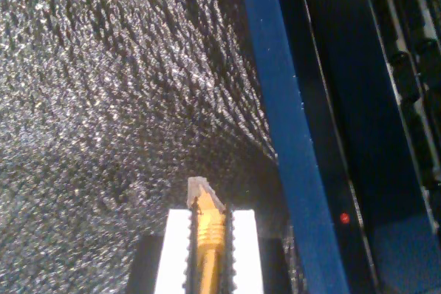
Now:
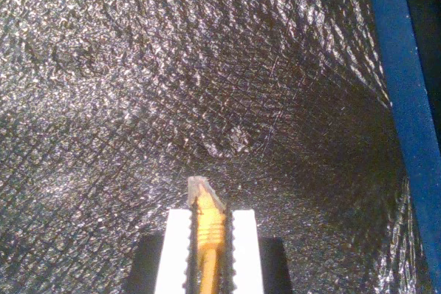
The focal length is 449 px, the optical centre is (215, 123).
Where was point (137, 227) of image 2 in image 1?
[36, 279]
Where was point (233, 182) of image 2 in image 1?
[130, 232]
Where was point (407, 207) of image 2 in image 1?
[288, 246]
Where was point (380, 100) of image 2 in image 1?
[266, 152]
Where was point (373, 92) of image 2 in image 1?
[259, 145]
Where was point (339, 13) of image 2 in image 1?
[228, 78]
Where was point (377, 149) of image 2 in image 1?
[262, 195]
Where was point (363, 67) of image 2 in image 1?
[250, 124]
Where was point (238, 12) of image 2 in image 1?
[136, 79]
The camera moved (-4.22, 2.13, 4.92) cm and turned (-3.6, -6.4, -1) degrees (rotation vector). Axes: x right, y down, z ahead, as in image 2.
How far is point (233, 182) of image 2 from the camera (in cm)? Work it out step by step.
In image 1: (130, 232)
Lens distortion: small
Without the rotation = (130, 232) rotated by (3.6, 6.4, 1) degrees = (180, 200)
Shift in x = 180 - 233 = -53 px
Pixels from centre = 180 - 215 = -35 px
Depth = (focal length * move right - pixels from centre * move ahead) / shift = (449 * (-4.22) - (-35) * 4.92) / (-53) = (-1894.78 - (-172.2)) / (-53) = -1722.58 / (-53) = 32.5 cm
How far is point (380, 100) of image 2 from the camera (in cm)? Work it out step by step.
In image 1: (266, 152)
Lens distortion: small
Without the rotation = (266, 152) rotated by (3.6, 6.4, 1) degrees = (317, 125)
Shift in x = 317 - 380 = -63 px
Pixels from centre = 317 - 215 = 102 px
Depth = (focal length * move right - pixels from centre * move ahead) / shift = (449 * (-4.22) - 102 * 4.92) / (-63) = (-1894.78 - 501.84) / (-63) = -2396.62 / (-63) = 38.0 cm
